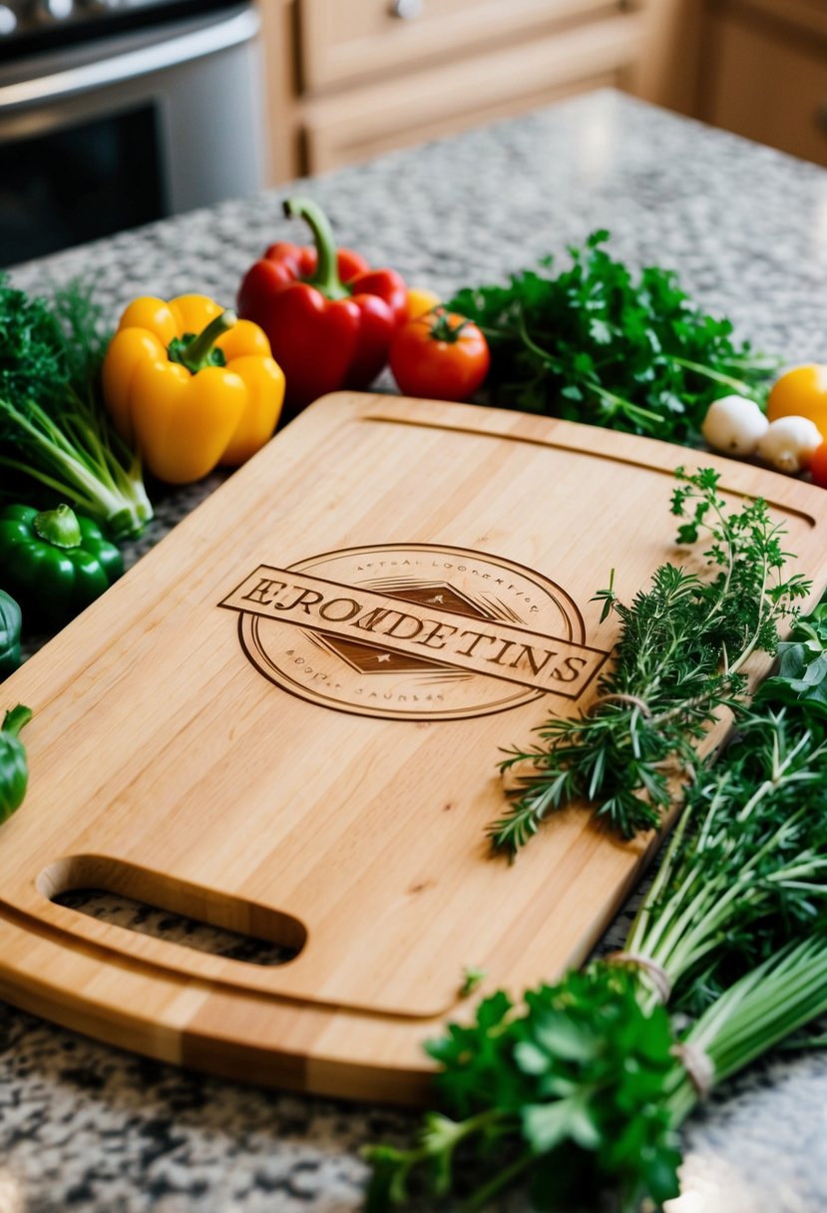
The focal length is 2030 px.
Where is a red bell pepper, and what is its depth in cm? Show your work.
Pixel: (322, 309)
Opposite edges: (284, 205), (352, 387)
Span in pixels = √((352 - 284)² + (387 - 205)²) = 194 px
Physical span ≈ 10.4 cm
Distance = focal length × physical span / span in pixels = 2030 × 10.4 / 194 = 108.8 cm
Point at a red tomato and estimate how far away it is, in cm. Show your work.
Pixel: (439, 357)
Opposite edges: (388, 354), (490, 359)
Span in pixels = √((490 - 388)² + (359 - 354)²) = 102 px
Physical span ≈ 5.4 cm
Distance = focal length × physical span / span in pixels = 2030 × 5.4 / 102 = 107.5 cm
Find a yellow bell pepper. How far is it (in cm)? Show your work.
Pixel: (191, 385)
Opposite edges: (133, 302), (243, 460)
Span in pixels = √((243 - 133)² + (460 - 302)²) = 193 px
Physical span ≈ 9.7 cm
Distance = focal length × physical span / span in pixels = 2030 × 9.7 / 193 = 102.0 cm
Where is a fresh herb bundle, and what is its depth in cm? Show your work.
Pixel: (659, 672)
Opposite edges: (514, 851), (769, 516)
Span in pixels = √((769 - 514)² + (851 - 516)²) = 421 px
Physical span ≈ 17.5 cm
Distance = focal length × physical span / span in pixels = 2030 × 17.5 / 421 = 84.4 cm
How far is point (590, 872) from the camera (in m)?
0.792
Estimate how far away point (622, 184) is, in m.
1.352
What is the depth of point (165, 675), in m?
0.886
